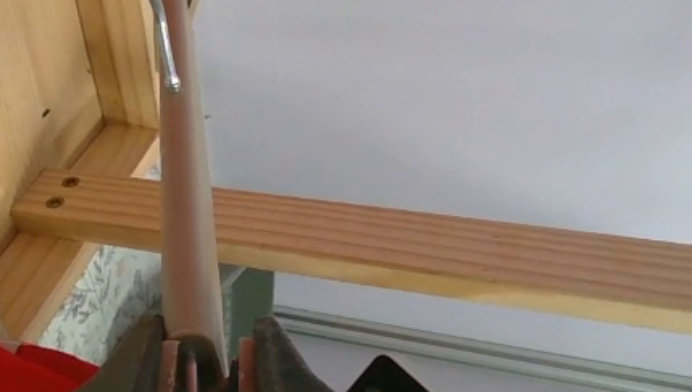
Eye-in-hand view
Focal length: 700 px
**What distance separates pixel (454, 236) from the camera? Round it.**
About 37 cm

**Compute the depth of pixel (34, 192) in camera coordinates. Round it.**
About 40 cm

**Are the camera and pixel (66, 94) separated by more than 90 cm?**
No

